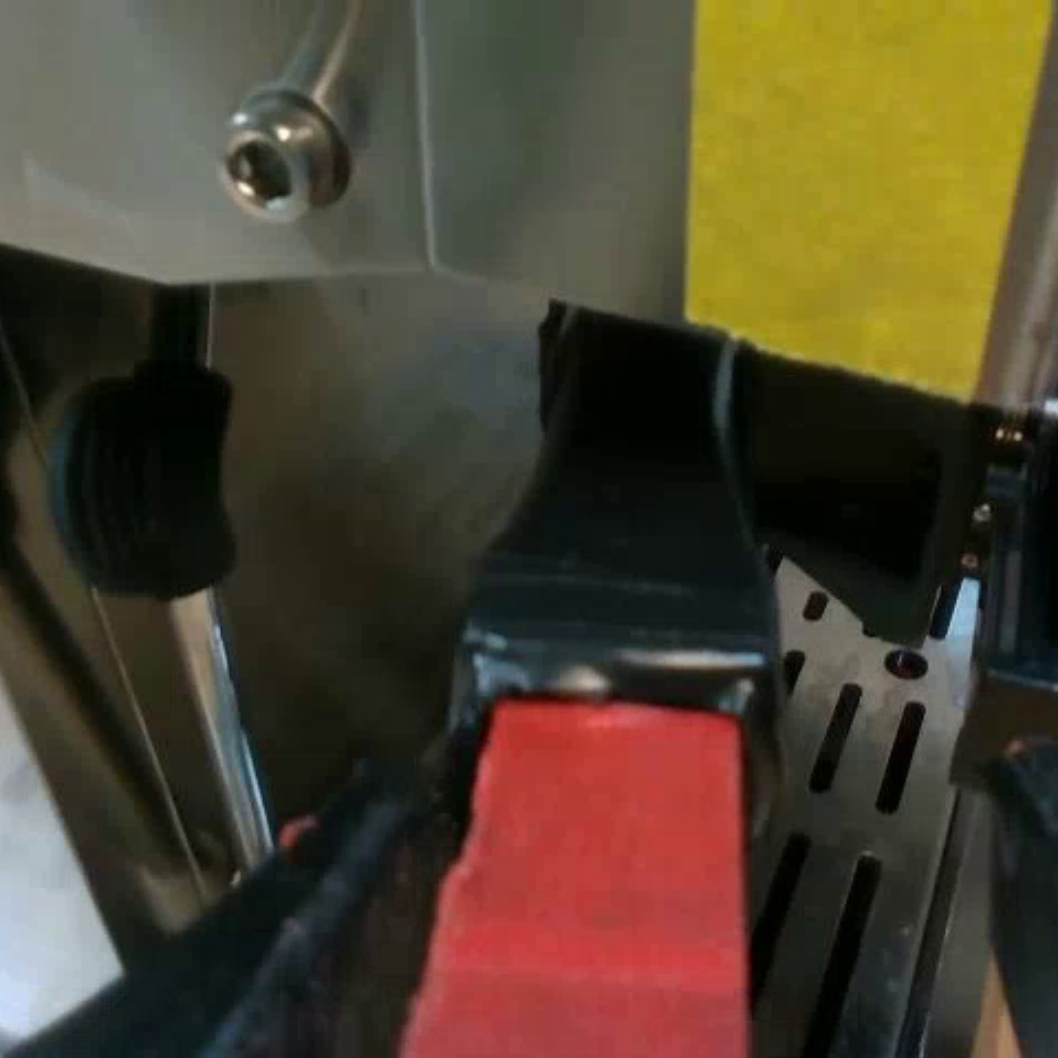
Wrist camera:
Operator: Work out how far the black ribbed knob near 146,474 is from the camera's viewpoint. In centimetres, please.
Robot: 16.4 centimetres
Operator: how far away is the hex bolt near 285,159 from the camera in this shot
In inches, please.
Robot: 4.5 inches
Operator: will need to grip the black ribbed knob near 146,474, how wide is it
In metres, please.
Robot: 0.021 metres
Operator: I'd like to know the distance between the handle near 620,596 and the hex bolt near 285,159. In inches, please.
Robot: 1.9 inches
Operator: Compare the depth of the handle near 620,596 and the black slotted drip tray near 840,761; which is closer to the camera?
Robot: the handle
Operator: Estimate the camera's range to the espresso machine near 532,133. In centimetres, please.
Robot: 11.2 centimetres
